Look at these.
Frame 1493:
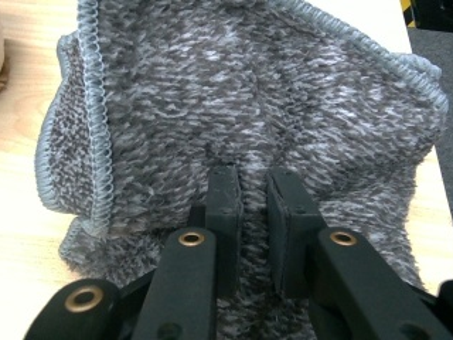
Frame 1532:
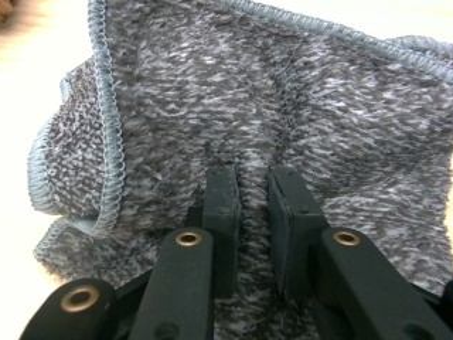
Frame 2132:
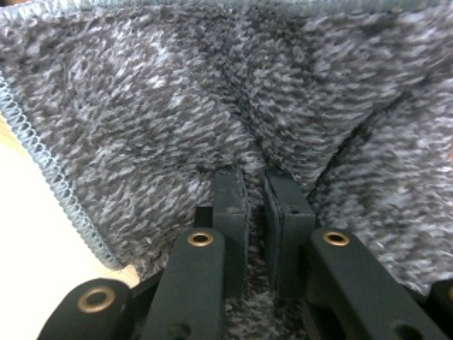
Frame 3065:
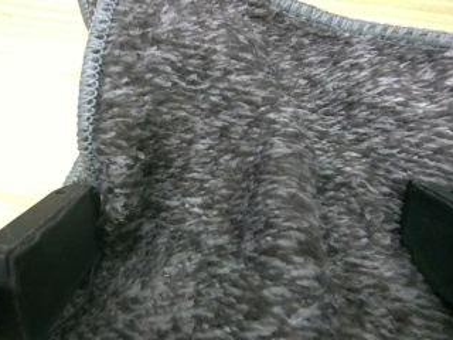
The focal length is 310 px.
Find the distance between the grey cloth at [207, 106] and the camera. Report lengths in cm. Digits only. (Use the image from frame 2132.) 10.5
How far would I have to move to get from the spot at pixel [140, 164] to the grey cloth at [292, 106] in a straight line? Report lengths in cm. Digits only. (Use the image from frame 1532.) 6.0
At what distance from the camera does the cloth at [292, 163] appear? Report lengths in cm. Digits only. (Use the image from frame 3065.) 8.3
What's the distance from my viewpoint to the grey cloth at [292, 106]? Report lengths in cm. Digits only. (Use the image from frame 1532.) 11.6
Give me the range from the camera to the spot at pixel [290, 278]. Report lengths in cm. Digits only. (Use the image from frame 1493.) 8.0
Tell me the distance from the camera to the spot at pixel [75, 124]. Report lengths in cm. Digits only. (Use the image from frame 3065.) 11.7
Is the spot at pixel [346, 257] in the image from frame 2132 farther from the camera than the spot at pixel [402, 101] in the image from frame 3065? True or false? False
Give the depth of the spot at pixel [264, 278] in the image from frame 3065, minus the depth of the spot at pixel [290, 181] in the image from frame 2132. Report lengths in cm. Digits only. -2.6
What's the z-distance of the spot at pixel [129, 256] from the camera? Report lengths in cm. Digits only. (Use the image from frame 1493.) 9.7
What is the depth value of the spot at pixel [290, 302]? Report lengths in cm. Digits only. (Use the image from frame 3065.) 6.4
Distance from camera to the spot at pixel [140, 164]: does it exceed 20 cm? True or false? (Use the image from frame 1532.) False
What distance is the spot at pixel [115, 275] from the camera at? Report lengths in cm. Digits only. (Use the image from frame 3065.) 7.3
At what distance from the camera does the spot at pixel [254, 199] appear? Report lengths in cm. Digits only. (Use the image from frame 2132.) 10.3
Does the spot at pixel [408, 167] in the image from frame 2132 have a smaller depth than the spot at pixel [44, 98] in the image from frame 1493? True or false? True
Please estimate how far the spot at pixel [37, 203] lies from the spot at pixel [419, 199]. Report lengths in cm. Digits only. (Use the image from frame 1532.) 12.2
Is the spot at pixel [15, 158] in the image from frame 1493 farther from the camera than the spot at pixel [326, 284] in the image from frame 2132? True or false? True
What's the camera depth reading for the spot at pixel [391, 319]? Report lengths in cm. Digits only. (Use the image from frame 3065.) 6.9
